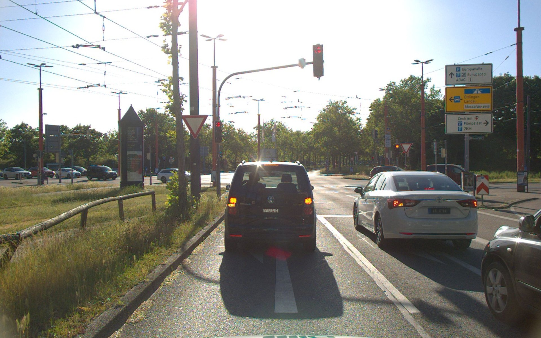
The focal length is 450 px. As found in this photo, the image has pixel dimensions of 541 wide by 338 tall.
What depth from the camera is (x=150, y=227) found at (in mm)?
9290

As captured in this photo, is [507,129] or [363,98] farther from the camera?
[507,129]

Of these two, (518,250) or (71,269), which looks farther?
(71,269)

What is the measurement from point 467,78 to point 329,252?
17170 mm

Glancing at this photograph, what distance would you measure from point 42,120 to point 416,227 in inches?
2009

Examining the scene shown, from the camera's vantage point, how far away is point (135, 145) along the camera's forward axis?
29874 mm

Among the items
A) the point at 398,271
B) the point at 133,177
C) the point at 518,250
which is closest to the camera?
the point at 518,250

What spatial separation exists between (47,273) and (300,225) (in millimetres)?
4229

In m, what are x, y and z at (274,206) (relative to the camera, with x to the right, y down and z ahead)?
(-0.02, 0.69, 8.05)

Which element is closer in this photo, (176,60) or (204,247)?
(204,247)

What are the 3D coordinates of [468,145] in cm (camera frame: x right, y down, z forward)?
(3083, -315, 7235)

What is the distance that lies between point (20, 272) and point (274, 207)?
422cm

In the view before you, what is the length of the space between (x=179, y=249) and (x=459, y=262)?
15.2ft

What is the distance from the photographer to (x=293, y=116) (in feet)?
120

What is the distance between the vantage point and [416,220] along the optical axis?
810 cm

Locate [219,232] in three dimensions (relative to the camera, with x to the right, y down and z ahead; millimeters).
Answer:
(-1305, 1503, 10803)

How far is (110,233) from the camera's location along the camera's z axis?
8.22 meters

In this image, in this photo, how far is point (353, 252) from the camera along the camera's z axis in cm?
825

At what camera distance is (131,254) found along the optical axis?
23.3 ft

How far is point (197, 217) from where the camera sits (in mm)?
12386

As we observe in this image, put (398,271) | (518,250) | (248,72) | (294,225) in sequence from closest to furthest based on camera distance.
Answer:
(518,250), (398,271), (294,225), (248,72)

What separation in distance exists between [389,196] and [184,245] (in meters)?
3.93

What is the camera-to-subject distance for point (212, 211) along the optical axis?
13.3 meters
